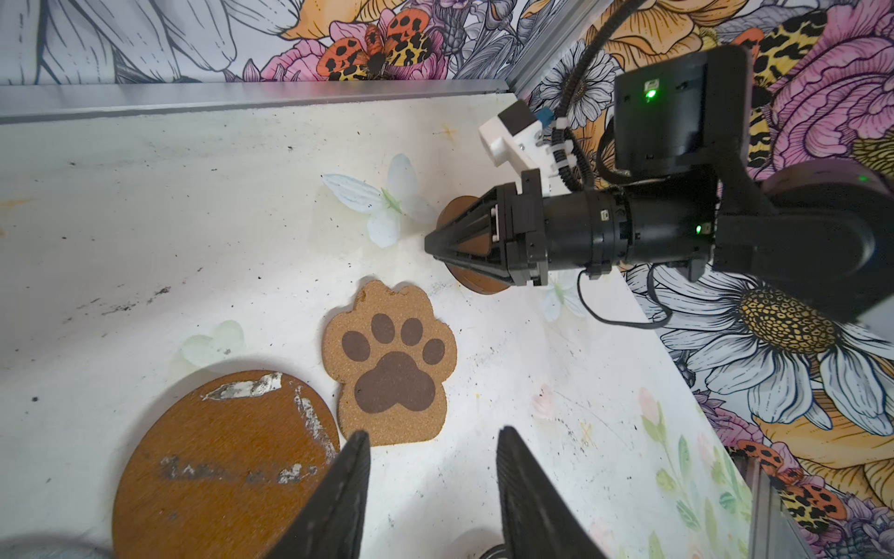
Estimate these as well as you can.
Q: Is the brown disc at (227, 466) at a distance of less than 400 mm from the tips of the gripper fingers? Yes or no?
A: Yes
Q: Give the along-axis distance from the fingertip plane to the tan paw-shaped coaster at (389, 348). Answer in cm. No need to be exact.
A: 14 cm
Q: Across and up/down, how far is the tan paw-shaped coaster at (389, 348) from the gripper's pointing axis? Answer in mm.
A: Left 36 mm / down 82 mm
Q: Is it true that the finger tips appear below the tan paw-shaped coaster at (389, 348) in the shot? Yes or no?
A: Yes
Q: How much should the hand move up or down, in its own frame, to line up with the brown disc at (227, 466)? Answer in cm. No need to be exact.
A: Down 9 cm
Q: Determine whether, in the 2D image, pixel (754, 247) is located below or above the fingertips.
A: Above
